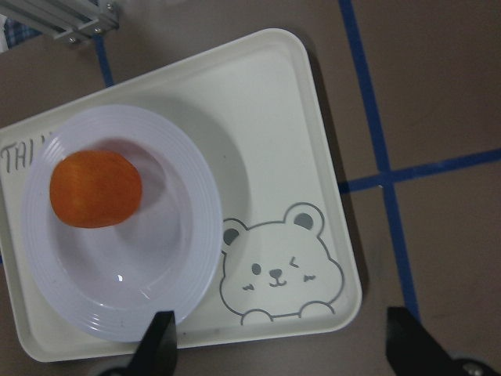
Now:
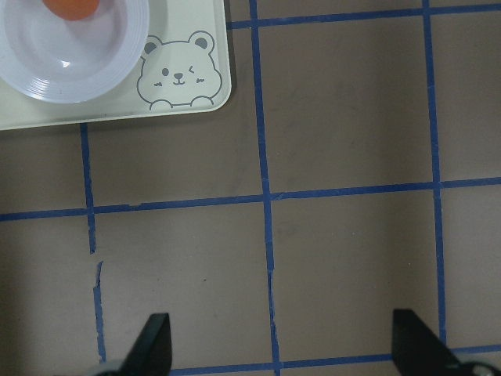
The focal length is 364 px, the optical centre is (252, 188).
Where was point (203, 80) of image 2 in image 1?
[313, 277]
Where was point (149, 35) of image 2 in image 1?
[227, 219]
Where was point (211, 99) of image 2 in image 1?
[331, 305]
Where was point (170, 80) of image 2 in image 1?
[264, 280]
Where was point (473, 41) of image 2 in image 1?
out of view
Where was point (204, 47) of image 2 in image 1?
[309, 226]
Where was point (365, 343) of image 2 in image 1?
out of view
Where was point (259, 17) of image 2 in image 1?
[393, 167]
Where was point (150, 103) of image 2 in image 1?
[241, 316]
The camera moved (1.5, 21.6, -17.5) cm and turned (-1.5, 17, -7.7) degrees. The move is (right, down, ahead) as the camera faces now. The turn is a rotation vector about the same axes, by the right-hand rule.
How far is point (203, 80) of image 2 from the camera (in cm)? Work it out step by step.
In image 1: (313, 277)
Lens distortion: small
Corrected for the turn = (313, 277) rotated by (1.5, -17, 7.7) degrees = (193, 267)
Disparity in y = 267 - 80 = 187 px
Pixels from centre = 267 - 188 = 79 px
Depth = (focal length * move down - pixels from centre * move ahead) / disparity = (364 * 21.6 - 79 * (-17.5)) / 187 = (7862.4 - (-1382.5)) / 187 = 9244.9 / 187 = 49.4 cm
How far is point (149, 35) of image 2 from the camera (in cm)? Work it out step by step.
In image 1: (227, 219)
Lens distortion: small
Corrected for the turn = (227, 219) rotated by (1.5, -17, 7.7) degrees = (110, 200)
Disparity in y = 200 - 35 = 165 px
Pixels from centre = 200 - 188 = 12 px
Depth = (focal length * move down - pixels from centre * move ahead) / disparity = (364 * 21.6 - 12 * (-17.5)) / 165 = (7862.4 - (-210)) / 165 = 8072.4 / 165 = 48.9 cm
